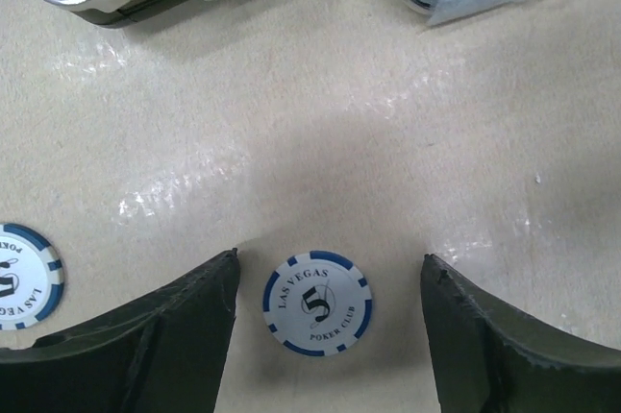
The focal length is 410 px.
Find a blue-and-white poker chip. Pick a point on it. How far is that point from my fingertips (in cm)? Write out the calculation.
Where the fingertips would meet: pixel (330, 263), depth ≈ 14.8 cm
Blue-and-white poker chip: pixel (5, 266), depth ≈ 14.7 cm
Ahead = object depth - fingertip depth = 14.7 - 14.8 = -0.1 cm
Right of the fingertips ≈ -11.8 cm
Down from the fingertips ≈ 0.1 cm
Straight-line distance = sqrt(ahead^2 + right^2 + down^2) = sqrt((-0.1)^2 + (-11.8)^2 + 0.1^2) = 11.8 cm
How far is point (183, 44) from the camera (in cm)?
14.1
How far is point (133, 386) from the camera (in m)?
0.074
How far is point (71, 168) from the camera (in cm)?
14.6
